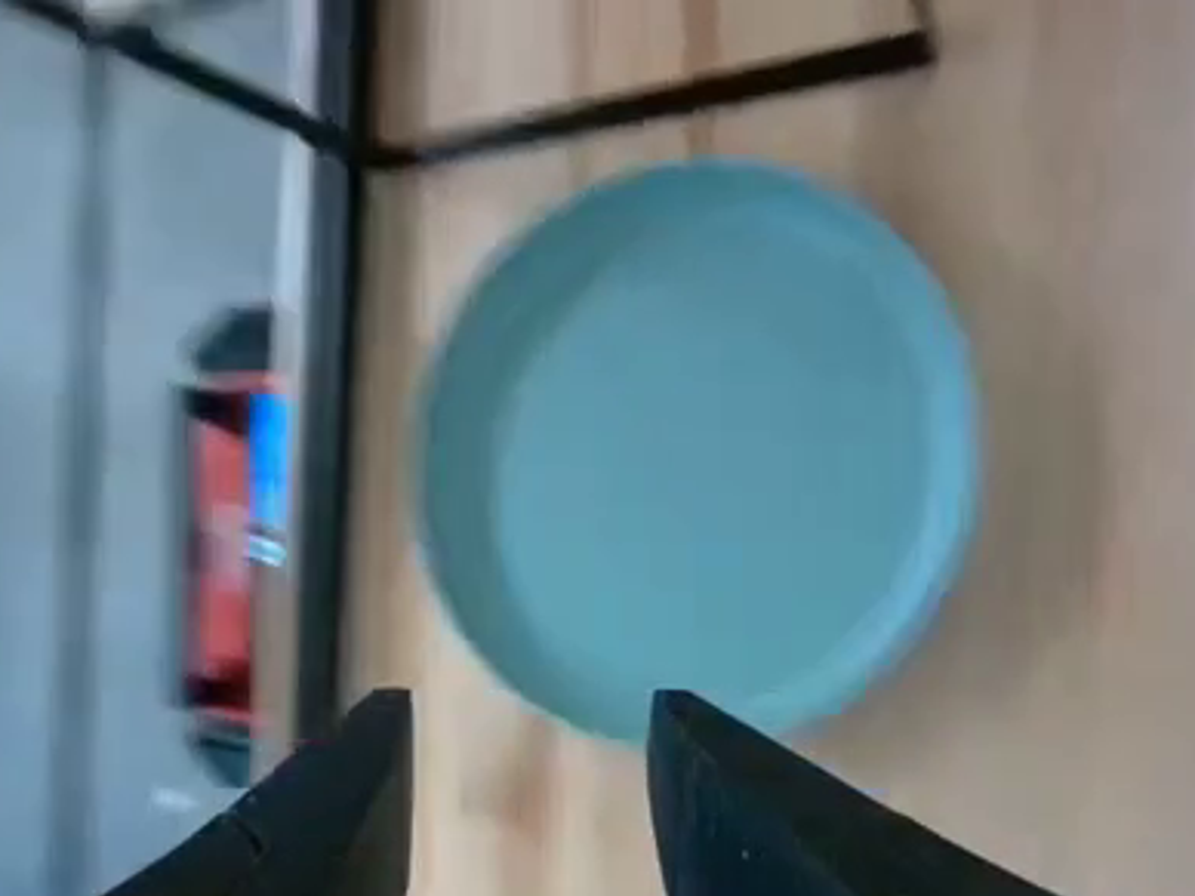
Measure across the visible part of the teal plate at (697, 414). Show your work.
Physical size ≈ 18.2 cm
Edge pixels: (420, 452), (974, 452)
Apparent size = 974 - 420 = 554 px
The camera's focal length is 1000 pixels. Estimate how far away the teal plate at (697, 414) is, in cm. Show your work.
Depth = focal length * physical size / apparent size = 1000 * 18.2 / 554 = 32.9 cm
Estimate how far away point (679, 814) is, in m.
0.092
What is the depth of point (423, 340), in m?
0.390
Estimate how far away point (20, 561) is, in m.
1.998
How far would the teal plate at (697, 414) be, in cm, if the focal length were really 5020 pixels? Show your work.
Depth = focal length * physical size / apparent size = 5020 * 18.2 / 554 = 164.9 cm
